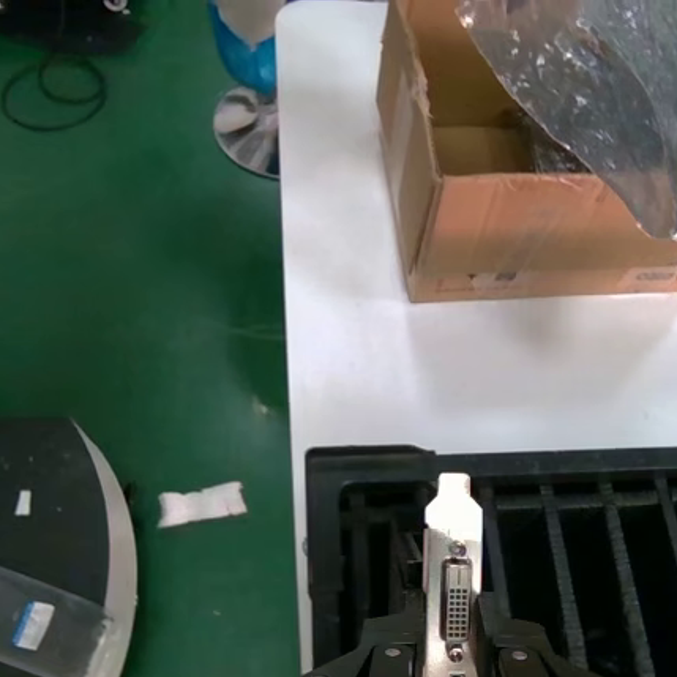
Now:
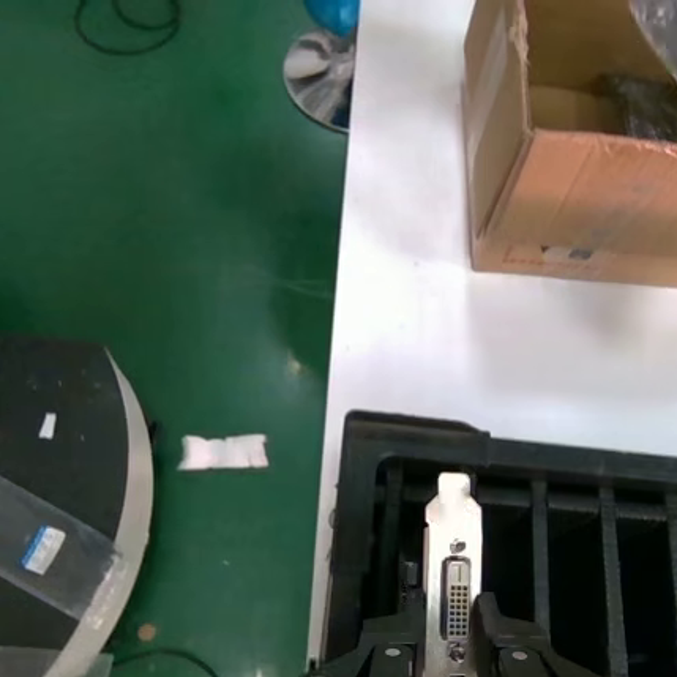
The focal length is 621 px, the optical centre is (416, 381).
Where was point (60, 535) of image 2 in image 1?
[49, 609]
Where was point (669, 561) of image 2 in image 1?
[609, 541]
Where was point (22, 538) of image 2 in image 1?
[11, 618]
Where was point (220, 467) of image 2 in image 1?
[199, 520]
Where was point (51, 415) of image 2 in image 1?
[25, 492]
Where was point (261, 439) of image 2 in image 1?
[236, 486]
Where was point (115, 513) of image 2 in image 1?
[101, 579]
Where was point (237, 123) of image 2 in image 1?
[174, 183]
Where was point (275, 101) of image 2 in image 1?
[209, 157]
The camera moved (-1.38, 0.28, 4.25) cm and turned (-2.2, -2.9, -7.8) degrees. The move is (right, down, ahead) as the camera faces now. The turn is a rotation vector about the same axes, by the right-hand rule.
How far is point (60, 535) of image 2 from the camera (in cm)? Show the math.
Same point in image 1: (49, 609)
Lens distortion: small
Corrected for the turn = (49, 609) rotated by (2.2, 2.9, 7.8) degrees = (69, 529)
Parallax in x = 69 - 60 = 9 px, too small to triangulate
Depth by eye ≈ 79.8 cm
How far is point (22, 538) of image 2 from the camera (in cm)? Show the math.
Same point in image 1: (11, 618)
Lens distortion: too large to triangulate
Depth by eye ≈ 78.6 cm
